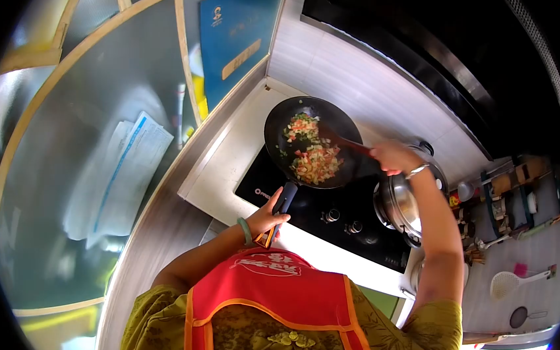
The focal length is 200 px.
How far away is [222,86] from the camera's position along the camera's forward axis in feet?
2.200

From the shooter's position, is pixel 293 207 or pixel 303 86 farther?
pixel 293 207

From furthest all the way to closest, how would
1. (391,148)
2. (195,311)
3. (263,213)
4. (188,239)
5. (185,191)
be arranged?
(188,239), (185,191), (263,213), (391,148), (195,311)

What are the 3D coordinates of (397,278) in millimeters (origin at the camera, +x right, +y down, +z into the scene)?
(493, 444, 671)

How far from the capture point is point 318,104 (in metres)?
0.706

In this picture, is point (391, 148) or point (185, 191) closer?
point (391, 148)

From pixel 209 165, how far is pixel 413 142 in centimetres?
85.1

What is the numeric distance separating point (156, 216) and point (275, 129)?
454mm

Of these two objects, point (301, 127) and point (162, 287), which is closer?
point (162, 287)

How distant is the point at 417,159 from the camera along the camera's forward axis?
12.55 inches

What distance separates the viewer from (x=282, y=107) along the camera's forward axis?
2.085ft

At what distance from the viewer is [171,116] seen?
396 millimetres

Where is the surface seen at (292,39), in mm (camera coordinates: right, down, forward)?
(39, -495, 618)

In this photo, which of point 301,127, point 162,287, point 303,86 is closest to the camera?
point 162,287

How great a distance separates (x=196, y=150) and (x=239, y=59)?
0.300 m

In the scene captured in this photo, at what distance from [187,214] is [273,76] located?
695mm

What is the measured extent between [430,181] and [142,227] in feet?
2.188

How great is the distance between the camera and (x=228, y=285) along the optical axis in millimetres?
209

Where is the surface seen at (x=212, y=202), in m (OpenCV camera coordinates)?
(-0.227, 0.094, 0.652)

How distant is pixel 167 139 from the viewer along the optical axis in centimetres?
40.2

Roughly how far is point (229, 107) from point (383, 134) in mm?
675

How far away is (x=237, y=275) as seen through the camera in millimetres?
229

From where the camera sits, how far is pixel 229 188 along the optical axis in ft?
2.186
